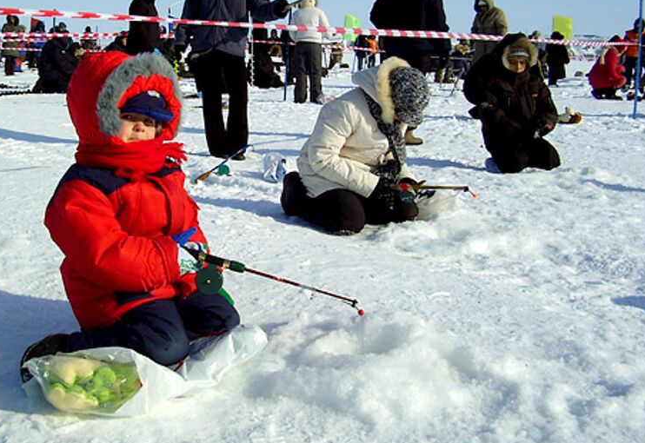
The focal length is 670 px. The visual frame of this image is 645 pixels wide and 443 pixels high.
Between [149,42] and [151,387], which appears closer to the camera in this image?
[151,387]

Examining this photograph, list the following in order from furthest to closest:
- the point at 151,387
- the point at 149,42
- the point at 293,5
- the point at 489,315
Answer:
the point at 149,42, the point at 293,5, the point at 489,315, the point at 151,387

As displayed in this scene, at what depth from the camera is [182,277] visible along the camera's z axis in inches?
83.4

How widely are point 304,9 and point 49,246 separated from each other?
7.98m

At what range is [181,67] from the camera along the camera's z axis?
604 inches

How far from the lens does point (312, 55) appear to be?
10080mm

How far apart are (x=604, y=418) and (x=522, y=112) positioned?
13.1 feet

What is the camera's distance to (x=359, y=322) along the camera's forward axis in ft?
7.31

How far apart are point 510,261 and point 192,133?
4625 mm

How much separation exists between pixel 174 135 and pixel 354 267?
1146 millimetres

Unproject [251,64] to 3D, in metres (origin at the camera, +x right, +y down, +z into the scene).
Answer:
(-1.45, -3.20, 13.73)

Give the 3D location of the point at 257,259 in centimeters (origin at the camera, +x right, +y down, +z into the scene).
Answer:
(-30, 17, 309)

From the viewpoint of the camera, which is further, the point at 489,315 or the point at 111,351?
the point at 489,315

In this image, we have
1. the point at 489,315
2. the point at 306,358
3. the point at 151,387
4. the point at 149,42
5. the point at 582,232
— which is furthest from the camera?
the point at 149,42

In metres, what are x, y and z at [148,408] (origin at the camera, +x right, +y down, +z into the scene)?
(-0.44, 0.48, 1.71)

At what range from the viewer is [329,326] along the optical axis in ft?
7.51

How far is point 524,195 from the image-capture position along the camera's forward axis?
460 cm

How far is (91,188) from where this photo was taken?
1.87 meters

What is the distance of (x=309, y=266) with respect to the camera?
118 inches

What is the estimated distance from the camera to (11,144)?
6.04 m

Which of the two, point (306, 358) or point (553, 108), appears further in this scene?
point (553, 108)

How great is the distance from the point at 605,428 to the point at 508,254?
1706 millimetres

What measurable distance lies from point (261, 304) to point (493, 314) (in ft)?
2.83
